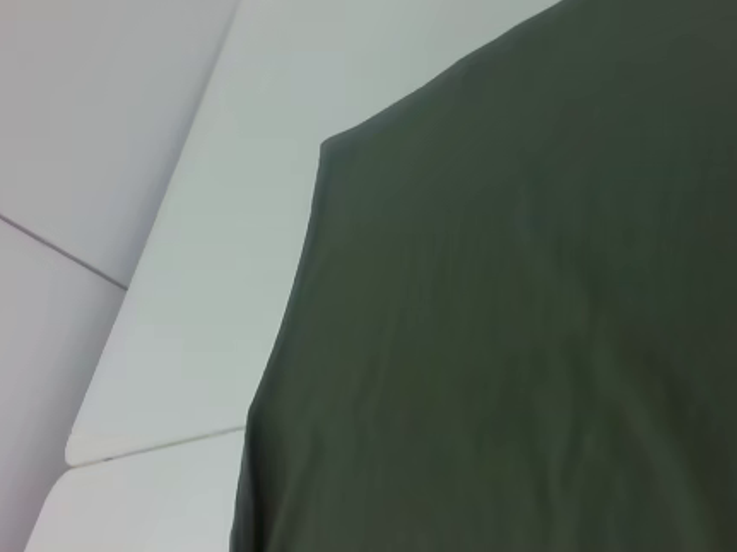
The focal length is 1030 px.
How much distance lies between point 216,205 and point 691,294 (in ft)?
1.684

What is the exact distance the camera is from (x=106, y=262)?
3.108 ft

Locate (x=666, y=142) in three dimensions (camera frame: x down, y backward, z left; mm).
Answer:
(-65, -504, -145)

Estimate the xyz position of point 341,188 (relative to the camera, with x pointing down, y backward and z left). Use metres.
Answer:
(-0.061, -0.727, 0.019)

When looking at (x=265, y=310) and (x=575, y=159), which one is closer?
(x=575, y=159)

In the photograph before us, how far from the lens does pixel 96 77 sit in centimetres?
96.5

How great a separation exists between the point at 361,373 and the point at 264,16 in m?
0.524

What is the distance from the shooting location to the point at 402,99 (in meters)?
0.726

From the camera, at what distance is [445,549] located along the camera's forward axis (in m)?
0.474

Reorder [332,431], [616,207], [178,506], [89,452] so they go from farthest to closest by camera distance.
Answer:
[89,452]
[178,506]
[332,431]
[616,207]

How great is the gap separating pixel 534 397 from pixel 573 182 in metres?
0.126

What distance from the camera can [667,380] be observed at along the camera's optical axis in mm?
428

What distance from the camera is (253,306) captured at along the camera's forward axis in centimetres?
73.7

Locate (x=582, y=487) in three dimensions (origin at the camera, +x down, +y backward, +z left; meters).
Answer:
(0.090, -0.432, -0.090)

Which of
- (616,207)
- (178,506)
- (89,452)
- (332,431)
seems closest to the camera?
(616,207)

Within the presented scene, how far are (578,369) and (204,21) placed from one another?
0.706 metres

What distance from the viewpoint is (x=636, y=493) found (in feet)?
1.345

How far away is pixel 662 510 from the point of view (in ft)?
1.302

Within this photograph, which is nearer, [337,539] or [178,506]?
[337,539]

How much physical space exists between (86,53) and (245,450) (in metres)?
0.479

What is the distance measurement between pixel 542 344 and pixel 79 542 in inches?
16.67

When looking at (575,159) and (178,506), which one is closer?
(575,159)

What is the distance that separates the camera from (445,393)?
530 mm
